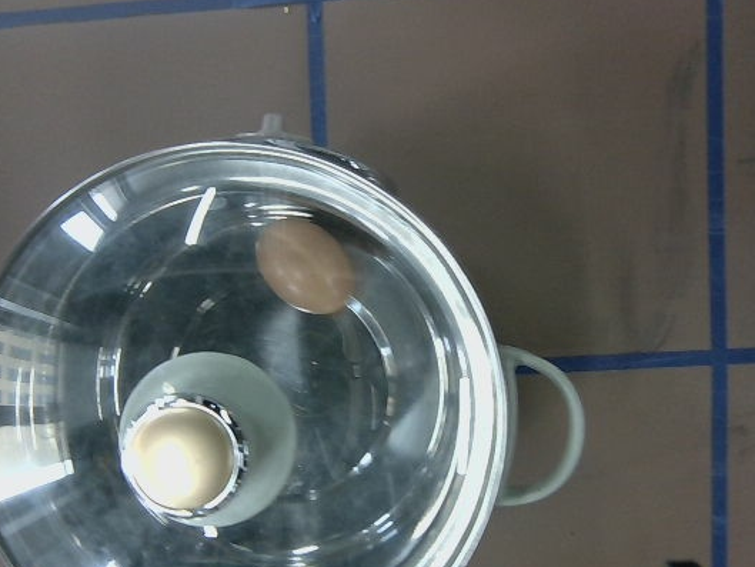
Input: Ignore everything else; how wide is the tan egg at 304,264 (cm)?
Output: Something like 5.1 cm.
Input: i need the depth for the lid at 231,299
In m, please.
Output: I'd say 0.346 m.
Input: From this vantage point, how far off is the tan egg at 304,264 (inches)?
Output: Estimated at 12.6 in.
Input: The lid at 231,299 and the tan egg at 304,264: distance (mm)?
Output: Straight line: 52 mm.
